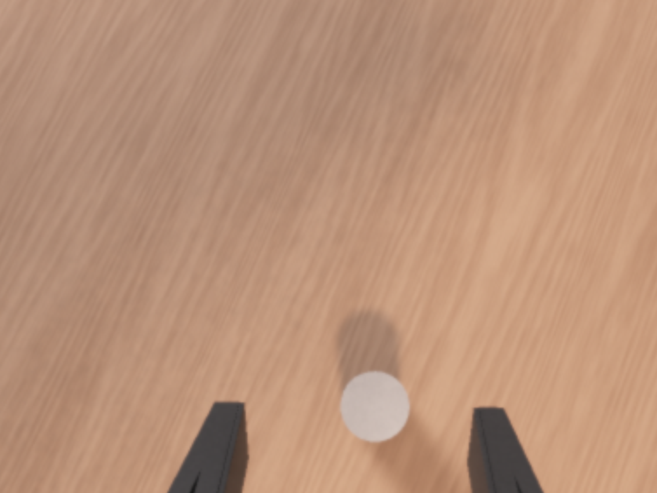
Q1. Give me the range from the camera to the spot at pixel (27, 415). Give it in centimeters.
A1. Maybe 37.7 centimeters.

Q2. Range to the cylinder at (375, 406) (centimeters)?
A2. Close to 31.6 centimeters.

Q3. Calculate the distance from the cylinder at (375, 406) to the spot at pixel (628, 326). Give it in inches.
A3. Just about 6.0 inches.

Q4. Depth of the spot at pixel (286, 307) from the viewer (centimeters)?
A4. Looks like 38.3 centimeters.

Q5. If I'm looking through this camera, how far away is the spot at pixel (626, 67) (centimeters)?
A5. I'd estimate 40.2 centimeters.

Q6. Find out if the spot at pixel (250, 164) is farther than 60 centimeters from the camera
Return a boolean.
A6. False

